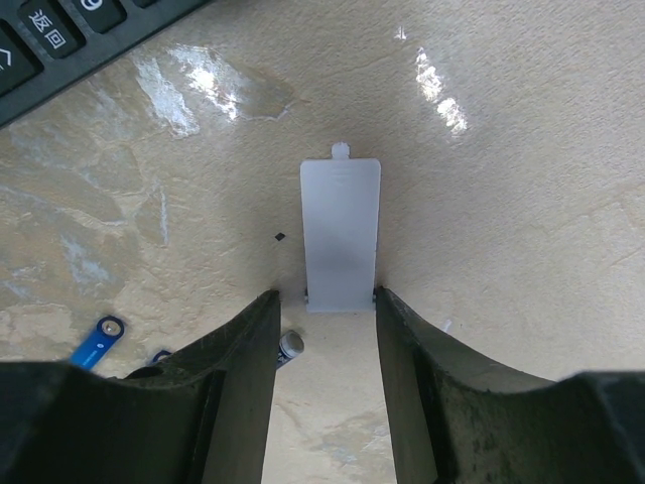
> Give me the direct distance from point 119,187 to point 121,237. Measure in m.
0.020 metres
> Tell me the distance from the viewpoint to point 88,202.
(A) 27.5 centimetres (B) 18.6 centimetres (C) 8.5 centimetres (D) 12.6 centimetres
(D) 12.6 centimetres
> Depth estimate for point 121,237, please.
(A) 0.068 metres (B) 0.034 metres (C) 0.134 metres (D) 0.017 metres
(C) 0.134 metres
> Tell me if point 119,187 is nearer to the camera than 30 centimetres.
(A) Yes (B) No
(A) Yes
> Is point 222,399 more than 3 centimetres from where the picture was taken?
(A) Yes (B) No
(A) Yes
